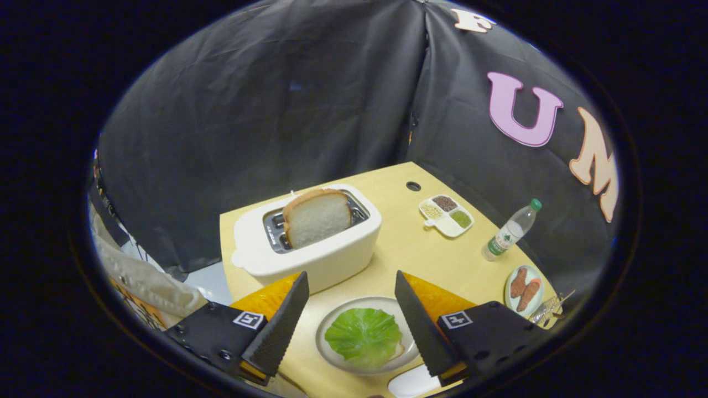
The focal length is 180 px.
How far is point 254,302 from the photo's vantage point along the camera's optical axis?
81 mm

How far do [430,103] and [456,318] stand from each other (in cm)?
84.5

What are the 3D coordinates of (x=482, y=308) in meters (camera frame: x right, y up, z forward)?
(0.064, -0.061, 0.063)

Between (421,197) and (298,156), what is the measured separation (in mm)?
525

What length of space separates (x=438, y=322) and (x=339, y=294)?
0.302 meters

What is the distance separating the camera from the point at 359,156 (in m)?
0.846

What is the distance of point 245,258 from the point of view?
18.6 cm

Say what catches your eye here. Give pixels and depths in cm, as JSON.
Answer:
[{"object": "lettuce leaf", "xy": [363, 336], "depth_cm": 23.4}, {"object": "toaster", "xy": [310, 249], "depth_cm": 21.3}]

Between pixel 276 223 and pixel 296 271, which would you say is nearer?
pixel 296 271

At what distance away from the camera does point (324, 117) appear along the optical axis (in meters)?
0.641

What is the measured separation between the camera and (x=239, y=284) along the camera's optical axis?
0.298 m

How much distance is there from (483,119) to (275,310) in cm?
78.2

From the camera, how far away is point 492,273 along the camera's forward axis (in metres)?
0.358

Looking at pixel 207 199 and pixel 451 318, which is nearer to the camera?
pixel 451 318

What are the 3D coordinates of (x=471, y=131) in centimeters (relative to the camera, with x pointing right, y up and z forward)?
(43.8, 33.4, 54.9)

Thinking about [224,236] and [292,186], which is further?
[292,186]

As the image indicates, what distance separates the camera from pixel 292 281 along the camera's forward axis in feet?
0.385

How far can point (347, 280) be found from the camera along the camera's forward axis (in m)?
0.349
